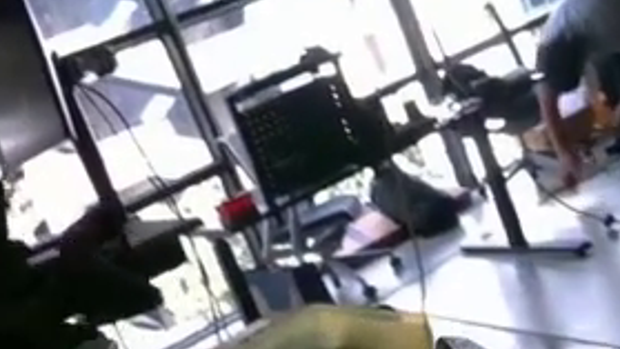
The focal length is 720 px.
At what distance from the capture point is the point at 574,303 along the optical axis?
278.7cm

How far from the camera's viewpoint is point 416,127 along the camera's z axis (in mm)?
2900

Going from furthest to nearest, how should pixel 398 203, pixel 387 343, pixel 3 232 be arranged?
pixel 398 203
pixel 387 343
pixel 3 232

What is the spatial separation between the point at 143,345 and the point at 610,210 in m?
2.295

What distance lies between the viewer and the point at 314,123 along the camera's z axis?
266.2cm

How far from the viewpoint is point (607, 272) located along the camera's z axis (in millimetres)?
2956

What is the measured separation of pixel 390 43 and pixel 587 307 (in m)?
2.301

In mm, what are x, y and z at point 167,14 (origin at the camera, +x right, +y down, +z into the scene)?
(-790, -876, 4018)

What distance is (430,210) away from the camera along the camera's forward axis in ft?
13.548

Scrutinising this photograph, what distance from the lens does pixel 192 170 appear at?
3.974m

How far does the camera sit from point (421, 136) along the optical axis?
9.514 ft

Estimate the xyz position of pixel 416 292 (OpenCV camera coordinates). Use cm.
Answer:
(50.3, 57.2, 355.0)

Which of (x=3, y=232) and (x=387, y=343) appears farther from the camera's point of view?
(x=387, y=343)

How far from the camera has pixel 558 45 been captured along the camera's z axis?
12.499ft

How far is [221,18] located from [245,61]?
26.9 cm

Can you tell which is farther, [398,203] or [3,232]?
[398,203]

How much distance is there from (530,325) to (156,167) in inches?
81.73

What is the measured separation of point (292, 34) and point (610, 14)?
1.625 m

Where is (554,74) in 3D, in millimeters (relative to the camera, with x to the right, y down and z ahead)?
(1180, -479, 3796)

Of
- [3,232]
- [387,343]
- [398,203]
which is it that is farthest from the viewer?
[398,203]

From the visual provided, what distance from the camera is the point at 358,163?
2.715m

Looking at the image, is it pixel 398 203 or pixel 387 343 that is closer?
pixel 387 343

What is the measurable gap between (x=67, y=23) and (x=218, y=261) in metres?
1.765
